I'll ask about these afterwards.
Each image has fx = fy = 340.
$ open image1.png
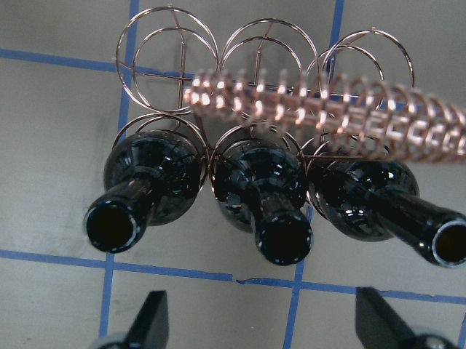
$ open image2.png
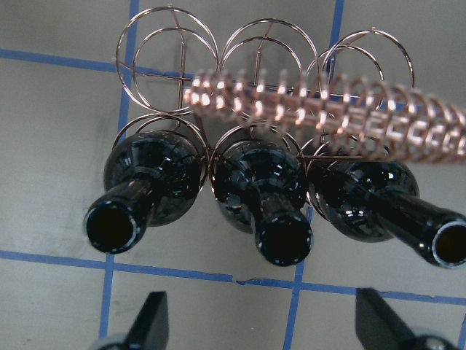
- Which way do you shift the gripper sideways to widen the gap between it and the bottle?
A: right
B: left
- A: right
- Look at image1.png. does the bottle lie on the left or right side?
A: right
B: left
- B: left
